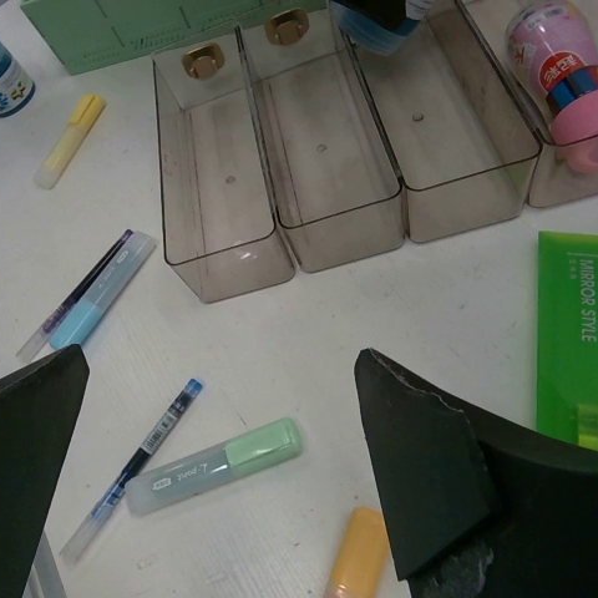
Tell me the sideways offset of the mint highlighter relative to the end effector. Give it in metres.
=> left 0.008
What's the remaining forward stroke to the mint highlighter, in metres? Just the number.
=> 0.032
How far forward is the green folder, measured from the fingertips along where the gripper points, in metres? Just the number.
=> 0.076
Side offset from my fingertips to the green folder, in metres?
=> right 0.201
